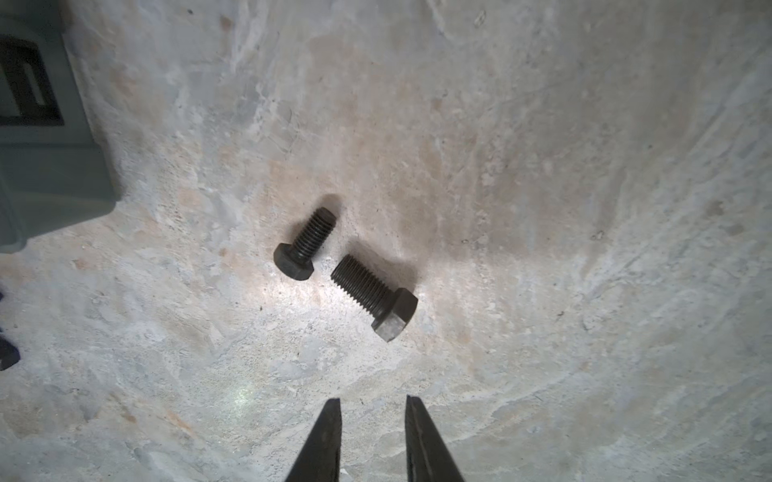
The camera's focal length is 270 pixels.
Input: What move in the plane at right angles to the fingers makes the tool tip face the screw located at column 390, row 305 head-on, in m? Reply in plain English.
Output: 0.009 m right and 0.015 m up to line up with the screw located at column 390, row 305.
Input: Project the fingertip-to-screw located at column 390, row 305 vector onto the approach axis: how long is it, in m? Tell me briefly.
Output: Roughly 0.039 m.
